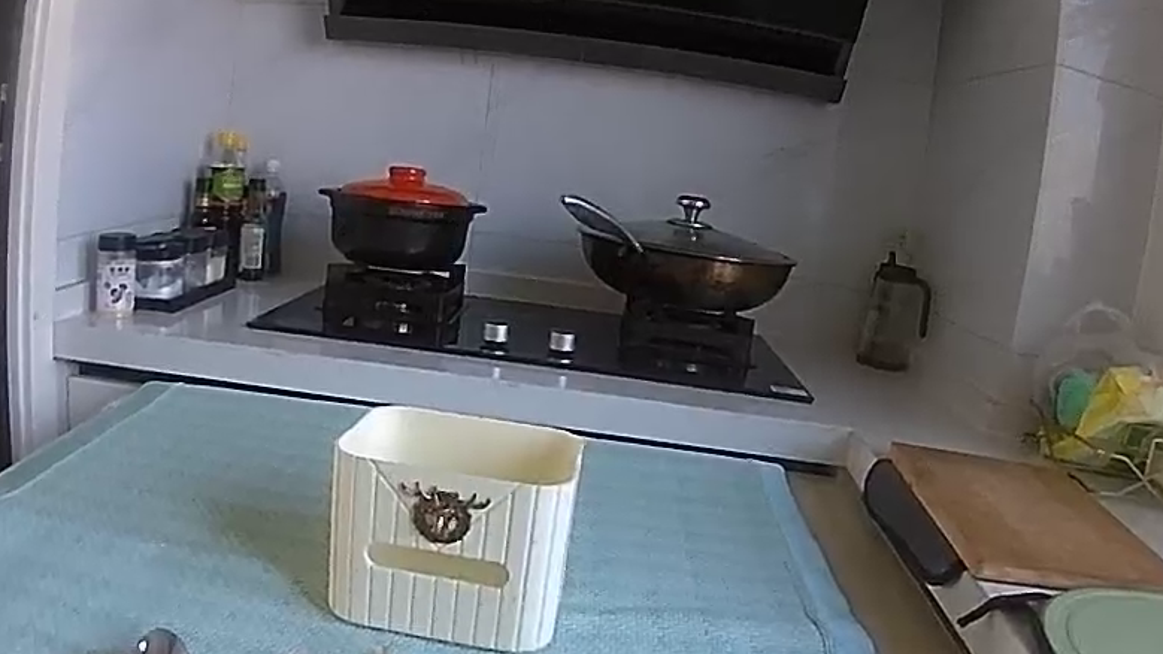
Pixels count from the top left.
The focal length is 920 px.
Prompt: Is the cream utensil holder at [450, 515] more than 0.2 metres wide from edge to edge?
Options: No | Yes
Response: No

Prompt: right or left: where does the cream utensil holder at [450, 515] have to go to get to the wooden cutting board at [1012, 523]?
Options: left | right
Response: right

